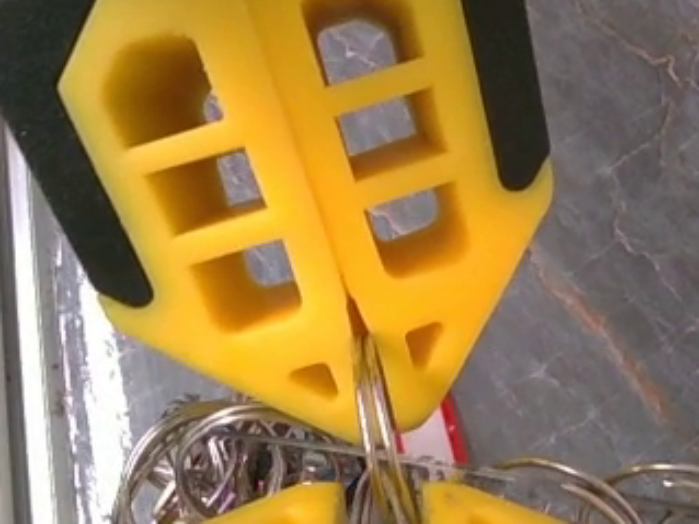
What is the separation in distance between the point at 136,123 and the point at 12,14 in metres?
0.016

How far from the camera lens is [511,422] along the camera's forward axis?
0.280 m

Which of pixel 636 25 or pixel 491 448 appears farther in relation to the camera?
pixel 636 25

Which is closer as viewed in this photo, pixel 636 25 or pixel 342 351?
pixel 342 351

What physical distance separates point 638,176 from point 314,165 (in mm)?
239

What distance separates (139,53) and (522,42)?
0.040 meters

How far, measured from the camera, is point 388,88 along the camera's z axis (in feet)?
0.295

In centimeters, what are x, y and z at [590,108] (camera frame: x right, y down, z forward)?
(9.1, -5.8, 31.5)

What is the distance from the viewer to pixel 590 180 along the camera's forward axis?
30.5 cm

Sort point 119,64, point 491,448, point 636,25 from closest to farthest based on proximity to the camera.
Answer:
point 119,64 < point 491,448 < point 636,25

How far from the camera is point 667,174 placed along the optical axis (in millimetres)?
303

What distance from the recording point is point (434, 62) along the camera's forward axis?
0.291 feet

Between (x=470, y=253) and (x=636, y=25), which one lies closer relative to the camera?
(x=470, y=253)

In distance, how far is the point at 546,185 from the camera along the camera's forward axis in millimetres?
96

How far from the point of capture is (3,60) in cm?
8.4

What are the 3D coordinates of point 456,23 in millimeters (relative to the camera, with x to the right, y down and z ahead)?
(11, -25, 87)

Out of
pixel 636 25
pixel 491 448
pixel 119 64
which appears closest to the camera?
pixel 119 64

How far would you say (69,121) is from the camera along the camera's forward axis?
0.288ft

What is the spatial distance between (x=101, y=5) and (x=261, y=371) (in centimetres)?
4.5

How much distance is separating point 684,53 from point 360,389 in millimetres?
268

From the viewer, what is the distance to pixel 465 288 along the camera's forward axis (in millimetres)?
101

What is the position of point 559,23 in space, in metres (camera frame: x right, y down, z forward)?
(0.083, -0.094, 0.329)

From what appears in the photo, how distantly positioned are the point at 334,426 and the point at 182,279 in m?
0.027
